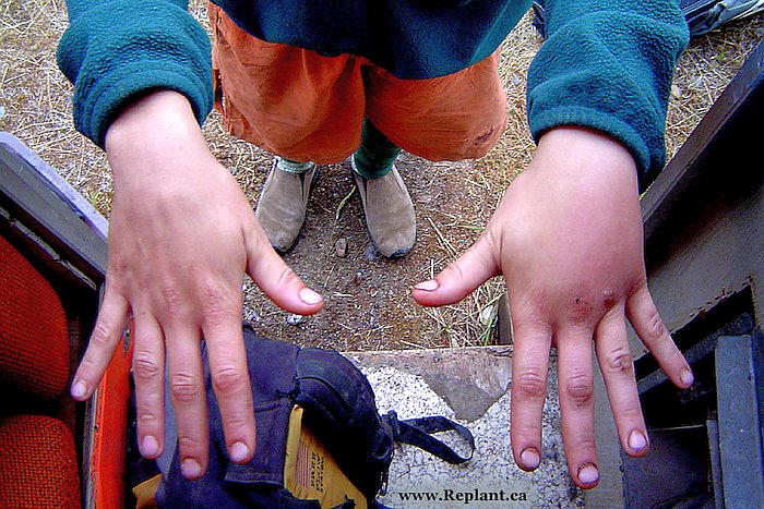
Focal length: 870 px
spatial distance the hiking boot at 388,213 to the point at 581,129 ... 2.9 feet
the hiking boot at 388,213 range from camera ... 5.2 feet
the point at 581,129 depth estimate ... 2.4 feet
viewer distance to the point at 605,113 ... 2.3 feet
